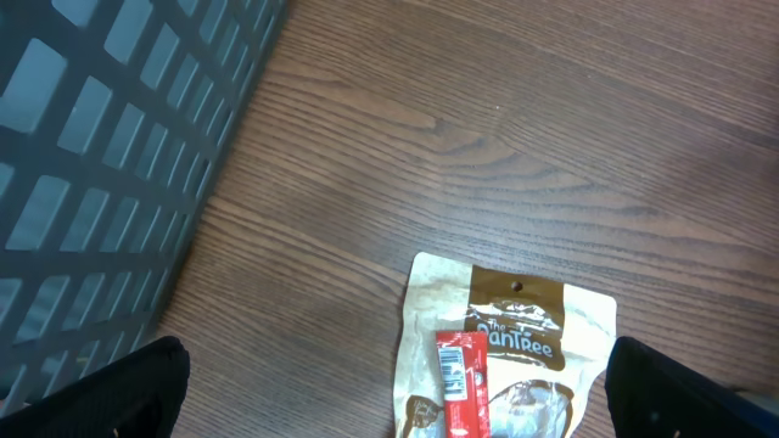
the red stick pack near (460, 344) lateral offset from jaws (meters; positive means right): +0.046
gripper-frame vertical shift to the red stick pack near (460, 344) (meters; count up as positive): -0.116
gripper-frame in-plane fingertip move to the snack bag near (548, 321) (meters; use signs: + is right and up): +0.111, -0.114
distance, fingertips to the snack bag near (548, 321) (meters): 0.216
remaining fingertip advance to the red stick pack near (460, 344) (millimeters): 127
